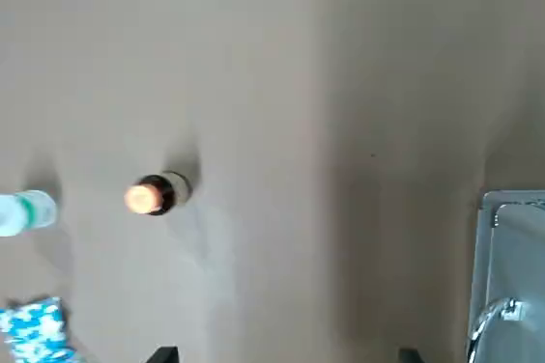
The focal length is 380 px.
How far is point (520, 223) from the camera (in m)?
0.312
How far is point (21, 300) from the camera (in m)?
0.488
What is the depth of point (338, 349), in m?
0.518
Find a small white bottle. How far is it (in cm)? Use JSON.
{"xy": [26, 210], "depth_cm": 41.6}
